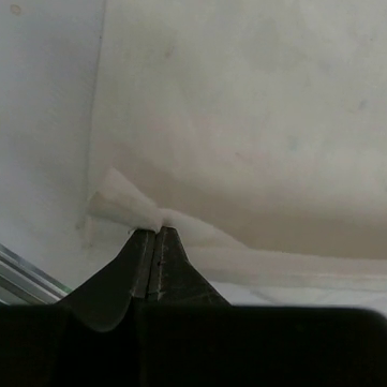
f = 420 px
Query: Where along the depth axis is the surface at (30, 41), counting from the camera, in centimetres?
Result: Looks like 19.3cm.
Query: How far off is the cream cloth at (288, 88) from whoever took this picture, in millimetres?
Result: It's about 199mm away.
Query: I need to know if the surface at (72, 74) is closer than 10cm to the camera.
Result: No
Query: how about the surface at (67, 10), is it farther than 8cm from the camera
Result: Yes
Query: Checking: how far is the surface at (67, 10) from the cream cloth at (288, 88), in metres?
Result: About 0.107m.
